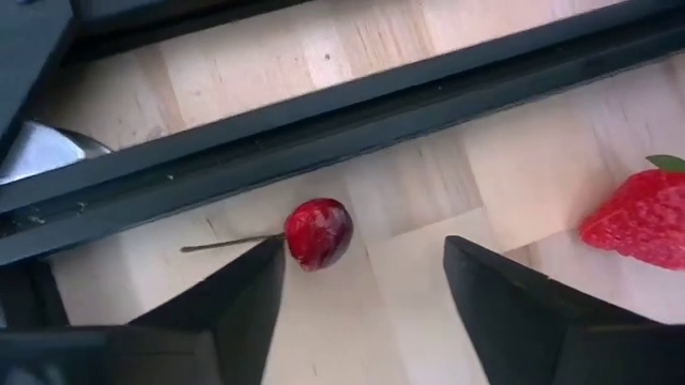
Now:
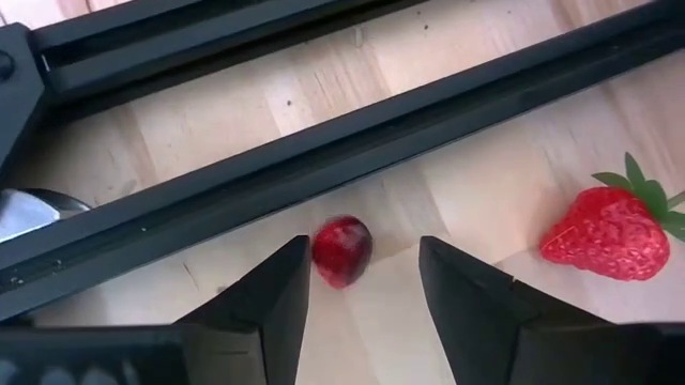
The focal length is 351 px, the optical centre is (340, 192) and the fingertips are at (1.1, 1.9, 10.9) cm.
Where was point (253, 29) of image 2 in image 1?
out of view
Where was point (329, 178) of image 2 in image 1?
[359, 140]
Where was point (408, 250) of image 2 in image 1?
[439, 224]
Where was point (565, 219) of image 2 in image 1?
[612, 201]
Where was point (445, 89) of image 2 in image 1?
[491, 53]
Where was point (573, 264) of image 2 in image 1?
[616, 250]
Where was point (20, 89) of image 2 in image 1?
[46, 14]
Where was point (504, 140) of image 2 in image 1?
[551, 113]
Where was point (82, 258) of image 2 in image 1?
[104, 202]
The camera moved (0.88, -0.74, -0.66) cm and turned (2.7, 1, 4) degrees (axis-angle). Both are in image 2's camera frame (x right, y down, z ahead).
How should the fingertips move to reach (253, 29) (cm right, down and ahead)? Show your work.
In image 1: out of view, so can't triangulate
Estimated depth ~ 10.8 cm
Right of the camera = (x - centre x) * depth / focal length = (253 - 340) * 10.8 / 351 = -2.7 cm
Down from the camera = (y - centre y) * depth / focal length = (29 - 192) * 10.8 / 351 = -5.0 cm
Offset = (right, down, depth) - fingertips = (-2.7, -5.0, 10.8) - (1.1, 1.9, 10.9) = (-3.8, -6.9, -0.1) cm
If I closed now, would that point be between the fingertips? no
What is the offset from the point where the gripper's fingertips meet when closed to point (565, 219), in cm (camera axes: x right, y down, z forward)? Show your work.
In image 1: (612, 201)
Lens distortion: small
With the camera's turn undone = (612, 201) rotated by (-2.7, -1, -4) degrees = (603, 199)
Disparity in x = 603 - 565 = 38 px
Pixels from centre = 603 - 340 = 263 px
Depth = (focal length * move right - pixels from centre * move ahead) / disparity = (351 * 0.88 - 263 * (-0.66)) / 38 = (308.88 - (-173.58)) / 38 = 482.46 / 38 = 12.7 cm
Right of the camera = (x - centre x) * depth / focal length = (565 - 340) * 12.7 / 351 = 8.1 cm
Down from the camera = (y - centre y) * depth / focal length = (219 - 192) * 12.7 / 351 = 1.0 cm
Offset = (right, down, depth) - fingertips = (8.1, 1.0, 12.7) - (1.1, 1.9, 10.9) = (7.0, -0.9, 1.8) cm
If I closed now, would that point be between the fingertips? no
